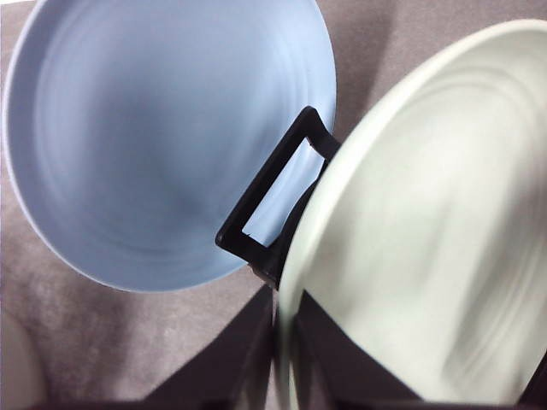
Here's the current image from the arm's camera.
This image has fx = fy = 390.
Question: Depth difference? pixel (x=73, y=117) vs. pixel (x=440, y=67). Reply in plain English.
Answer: Approximately 0.085 meters.

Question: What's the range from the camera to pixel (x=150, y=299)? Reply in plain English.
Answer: Close to 0.320 meters.

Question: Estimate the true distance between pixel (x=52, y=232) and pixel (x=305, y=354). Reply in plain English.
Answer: It comes to 0.163 meters.

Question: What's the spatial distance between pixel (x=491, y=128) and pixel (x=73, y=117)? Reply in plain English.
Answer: I'd say 0.193 meters.

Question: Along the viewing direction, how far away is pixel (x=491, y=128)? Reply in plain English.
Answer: That's 0.159 meters.

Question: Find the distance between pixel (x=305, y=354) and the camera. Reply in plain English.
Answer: 0.087 meters, roughly.

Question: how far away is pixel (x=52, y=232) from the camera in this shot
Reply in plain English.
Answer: Maybe 0.196 meters.

